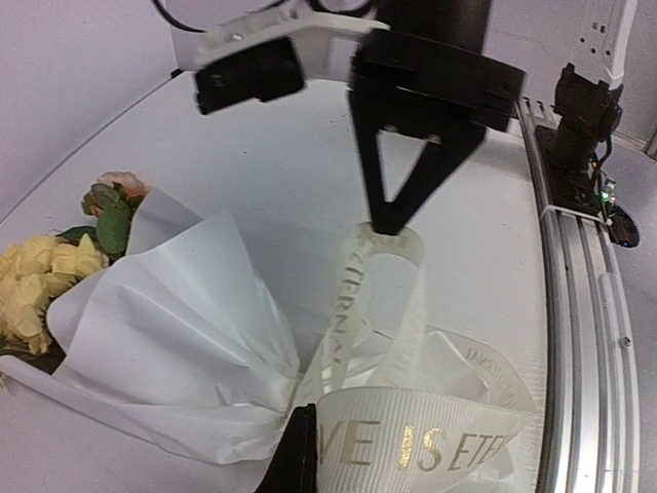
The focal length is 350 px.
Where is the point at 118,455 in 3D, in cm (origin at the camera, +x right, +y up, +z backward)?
(-15.4, -16.5, -20.2)

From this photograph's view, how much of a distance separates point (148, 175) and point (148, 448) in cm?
34.8

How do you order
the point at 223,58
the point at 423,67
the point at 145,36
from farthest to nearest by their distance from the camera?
the point at 145,36
the point at 223,58
the point at 423,67

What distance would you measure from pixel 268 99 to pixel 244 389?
161mm

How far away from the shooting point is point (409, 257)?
0.650ft

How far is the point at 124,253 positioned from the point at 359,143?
9.03 inches

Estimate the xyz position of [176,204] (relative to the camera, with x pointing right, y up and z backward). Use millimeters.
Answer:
(-130, 32, -297)

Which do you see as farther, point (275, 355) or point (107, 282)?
point (275, 355)

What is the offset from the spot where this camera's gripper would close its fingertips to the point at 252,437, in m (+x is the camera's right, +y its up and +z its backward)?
(-0.041, -0.066, -0.091)

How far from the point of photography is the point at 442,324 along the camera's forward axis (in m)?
0.280

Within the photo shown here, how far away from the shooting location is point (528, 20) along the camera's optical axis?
1.411 feet

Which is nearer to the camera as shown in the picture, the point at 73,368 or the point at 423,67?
the point at 423,67

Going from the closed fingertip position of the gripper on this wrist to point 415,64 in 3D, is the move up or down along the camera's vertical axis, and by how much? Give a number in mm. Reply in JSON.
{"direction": "up", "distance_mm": 118}

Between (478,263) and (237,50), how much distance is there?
0.944 feet

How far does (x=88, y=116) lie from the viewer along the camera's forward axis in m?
0.532

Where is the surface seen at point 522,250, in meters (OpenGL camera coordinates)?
(0.216, -0.011, -0.331)

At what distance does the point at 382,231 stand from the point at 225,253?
100 mm

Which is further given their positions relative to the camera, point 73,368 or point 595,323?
point 595,323

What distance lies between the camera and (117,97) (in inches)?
23.19

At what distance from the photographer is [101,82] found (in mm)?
533

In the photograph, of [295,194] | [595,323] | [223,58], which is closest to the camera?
[223,58]

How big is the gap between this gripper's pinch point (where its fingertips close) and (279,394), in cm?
10.2

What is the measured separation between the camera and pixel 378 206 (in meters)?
0.177

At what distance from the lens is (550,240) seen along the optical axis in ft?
1.083

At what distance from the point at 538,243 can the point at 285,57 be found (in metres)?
0.334

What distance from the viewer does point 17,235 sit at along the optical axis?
364mm

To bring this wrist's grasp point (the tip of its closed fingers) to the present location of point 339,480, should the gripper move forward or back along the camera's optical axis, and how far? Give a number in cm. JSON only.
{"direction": "back", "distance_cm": 3.6}
